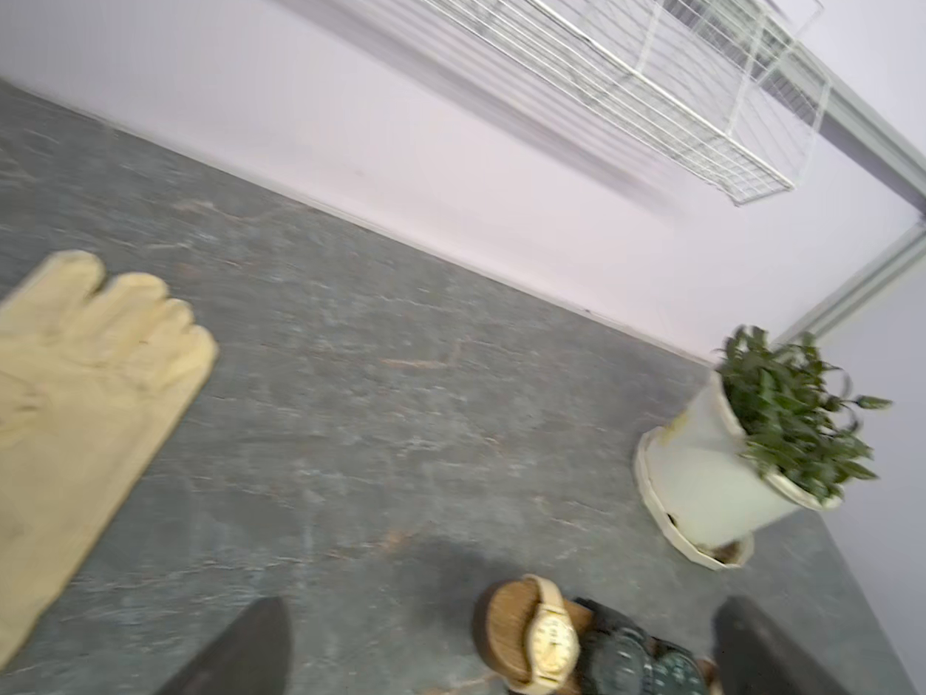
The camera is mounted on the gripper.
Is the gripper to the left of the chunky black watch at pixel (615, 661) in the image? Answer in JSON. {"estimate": true}
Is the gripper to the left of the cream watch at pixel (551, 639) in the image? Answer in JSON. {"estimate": true}
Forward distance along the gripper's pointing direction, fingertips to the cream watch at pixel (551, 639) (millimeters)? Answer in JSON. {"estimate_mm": 126}
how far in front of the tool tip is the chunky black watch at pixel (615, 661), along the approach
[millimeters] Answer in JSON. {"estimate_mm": 124}
